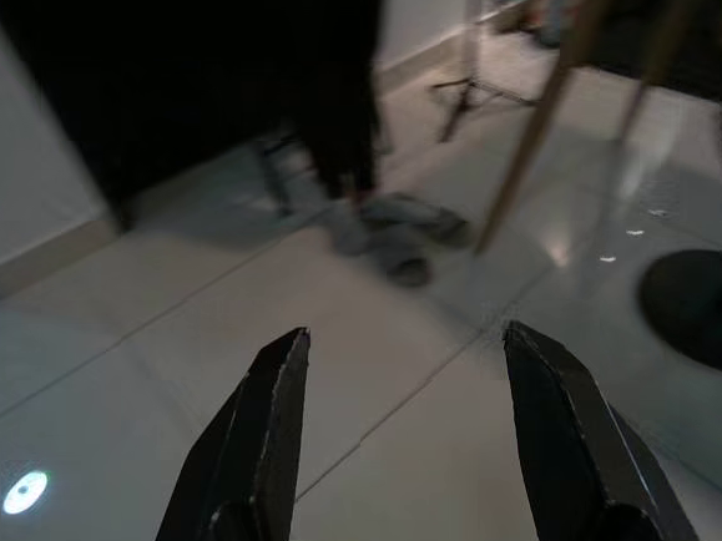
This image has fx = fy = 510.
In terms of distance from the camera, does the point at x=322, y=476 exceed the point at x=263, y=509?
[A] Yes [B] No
[A] Yes

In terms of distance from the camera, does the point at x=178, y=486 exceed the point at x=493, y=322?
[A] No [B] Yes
[A] No

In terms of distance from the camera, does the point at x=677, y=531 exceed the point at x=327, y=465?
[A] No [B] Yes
[A] No

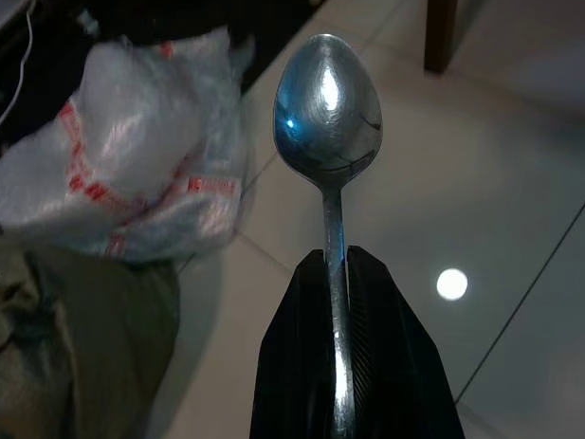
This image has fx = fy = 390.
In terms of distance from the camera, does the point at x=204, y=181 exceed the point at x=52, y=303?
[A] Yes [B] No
[A] Yes

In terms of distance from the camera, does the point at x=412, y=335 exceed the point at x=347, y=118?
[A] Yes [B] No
[B] No

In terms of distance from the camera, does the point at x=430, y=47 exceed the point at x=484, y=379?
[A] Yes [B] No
[A] Yes

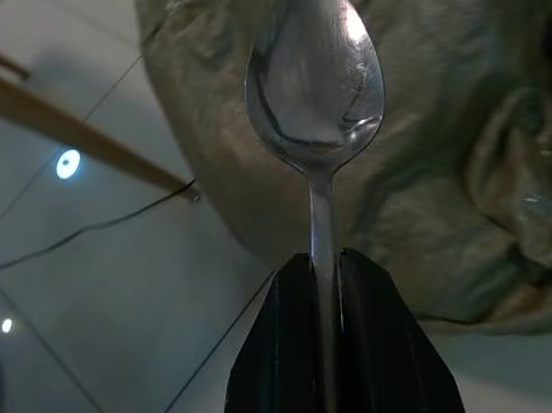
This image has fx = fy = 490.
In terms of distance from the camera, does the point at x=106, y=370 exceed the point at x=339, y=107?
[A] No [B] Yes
[B] Yes

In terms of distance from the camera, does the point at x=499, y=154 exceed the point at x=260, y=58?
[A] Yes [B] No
[A] Yes

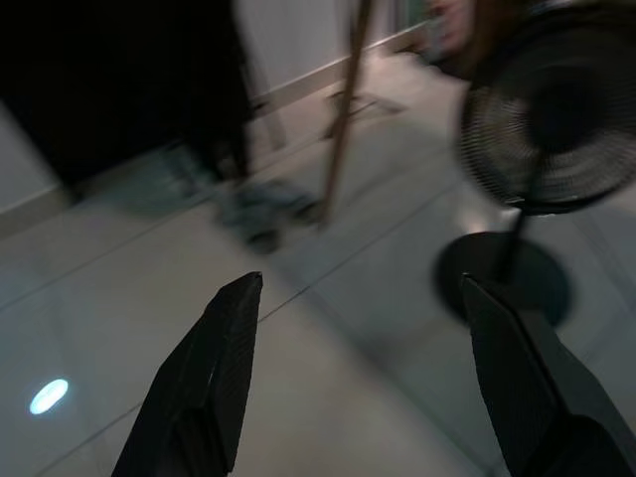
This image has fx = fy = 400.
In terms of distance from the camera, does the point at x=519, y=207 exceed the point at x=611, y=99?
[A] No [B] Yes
[B] Yes

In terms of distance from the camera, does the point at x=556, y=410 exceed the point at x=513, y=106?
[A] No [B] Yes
[A] No

